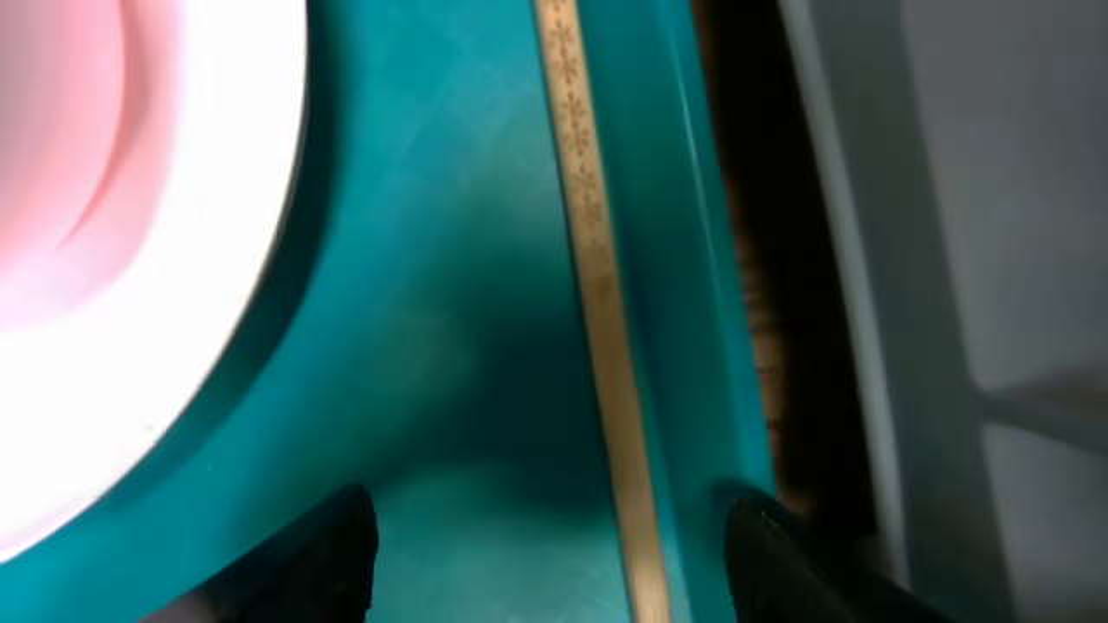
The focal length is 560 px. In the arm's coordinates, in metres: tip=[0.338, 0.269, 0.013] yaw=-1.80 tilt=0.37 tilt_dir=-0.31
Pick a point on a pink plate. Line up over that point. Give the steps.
Pink plate: pixel (104, 206)
Spot straight below the gripper: (545, 483)
Error right in the picture ≈ -0.080 m
Error up in the picture ≈ 0.052 m
Picture right, in the arm's axes = (cos(yaw), sin(yaw)) = (cos(-1.80), sin(-1.80)) = (-0.227, -0.974)
Picture up, in the arm's axes = (-sin(yaw), cos(yaw)) = (0.974, -0.227)
Move = error right × picture right + error up × picture up = -0.080 × (-0.227, -0.974) + 0.052 × (0.974, -0.227) = (0.069, 0.066) m
Goal = tip + move = (0.338, 0.269) + (0.069, 0.066) = (0.407, 0.335) m
Length of the move = √(0.069² + 0.066²) = 0.095 m
Lined up before the move (within 0.02 m)? 0.095 ≥ 0.02, so no
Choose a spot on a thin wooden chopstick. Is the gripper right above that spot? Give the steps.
Thin wooden chopstick: pixel (596, 296)
Spot straight below the gripper: (545, 483)
Error right in the picture ≈ 0.009 m
Error up in the picture ≈ 0.037 m
Picture right, in the arm's axes = (cos(yaw), sin(yaw)) = (cos(-1.80), sin(-1.80)) = (-0.227, -0.974)
Picture up, in the arm's axes = (-sin(yaw), cos(yaw)) = (0.974, -0.227)
Move = error right × picture right + error up × picture up = 0.009 × (-0.227, -0.974) + 0.037 × (0.974, -0.227) = (0.034, -0.017) m
Goal = tip + move = (0.338, 0.269) + (0.034, -0.017) = (0.372, 0.252) m
Length of the move = √(0.034² + (-0.017)²) = 0.038 m
Lined up (within 0.02 m)? 0.038 ≥ 0.02, so no
